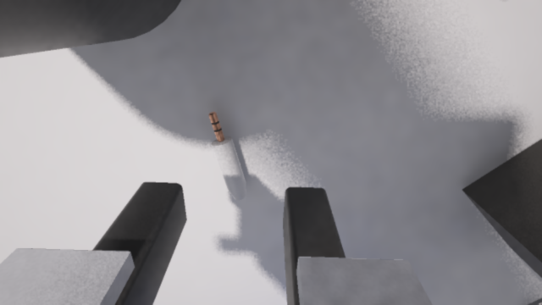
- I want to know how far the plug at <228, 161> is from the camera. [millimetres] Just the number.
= 124
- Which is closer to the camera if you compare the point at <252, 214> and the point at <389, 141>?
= point at <389, 141>
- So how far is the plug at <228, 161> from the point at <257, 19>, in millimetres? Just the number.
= 61
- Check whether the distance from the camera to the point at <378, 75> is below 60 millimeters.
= No.
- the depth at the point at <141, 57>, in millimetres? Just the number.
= 114
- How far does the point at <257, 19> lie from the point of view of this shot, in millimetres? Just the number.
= 107
